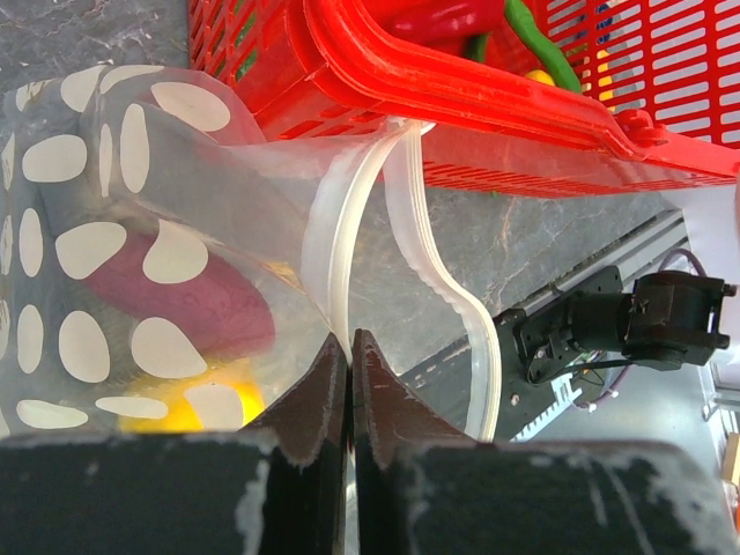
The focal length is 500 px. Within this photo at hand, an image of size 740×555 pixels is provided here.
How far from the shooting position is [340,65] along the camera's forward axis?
0.127 meters

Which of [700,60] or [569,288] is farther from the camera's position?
[569,288]

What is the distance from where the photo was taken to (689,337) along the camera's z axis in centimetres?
43.4

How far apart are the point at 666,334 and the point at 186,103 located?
430mm

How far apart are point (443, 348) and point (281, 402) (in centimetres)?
37.7

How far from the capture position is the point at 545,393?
533 millimetres

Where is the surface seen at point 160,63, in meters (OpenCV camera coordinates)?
(-0.139, -0.142, 0.325)

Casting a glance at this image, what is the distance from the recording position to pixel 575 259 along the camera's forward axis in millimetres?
579

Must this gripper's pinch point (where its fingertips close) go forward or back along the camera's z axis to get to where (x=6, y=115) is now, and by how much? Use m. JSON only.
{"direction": "forward", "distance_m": 0.126}

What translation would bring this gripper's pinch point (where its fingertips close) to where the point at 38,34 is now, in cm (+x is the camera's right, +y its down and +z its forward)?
(-18.9, -16.2, 13.7)

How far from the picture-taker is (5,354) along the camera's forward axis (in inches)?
10.05

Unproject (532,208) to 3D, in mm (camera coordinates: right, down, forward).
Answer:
(173, -73, 537)

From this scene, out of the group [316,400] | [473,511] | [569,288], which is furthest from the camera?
[569,288]

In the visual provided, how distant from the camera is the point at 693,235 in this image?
0.739 metres

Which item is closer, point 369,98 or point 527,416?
point 369,98

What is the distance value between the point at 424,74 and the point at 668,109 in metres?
0.416

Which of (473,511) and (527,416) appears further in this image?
(527,416)

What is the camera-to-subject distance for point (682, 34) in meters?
0.440

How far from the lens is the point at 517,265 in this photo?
0.521 m

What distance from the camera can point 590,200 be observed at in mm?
600

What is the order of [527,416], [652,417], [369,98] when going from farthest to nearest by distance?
[652,417] > [527,416] > [369,98]

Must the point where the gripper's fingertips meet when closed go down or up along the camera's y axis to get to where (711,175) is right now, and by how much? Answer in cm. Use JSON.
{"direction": "up", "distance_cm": 7.3}

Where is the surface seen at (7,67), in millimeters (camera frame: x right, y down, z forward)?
(-206, -120, 277)

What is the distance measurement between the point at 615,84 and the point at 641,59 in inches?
1.12

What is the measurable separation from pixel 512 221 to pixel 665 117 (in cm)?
16.1

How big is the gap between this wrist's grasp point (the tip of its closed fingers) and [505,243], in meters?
0.393

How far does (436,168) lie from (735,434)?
761 millimetres
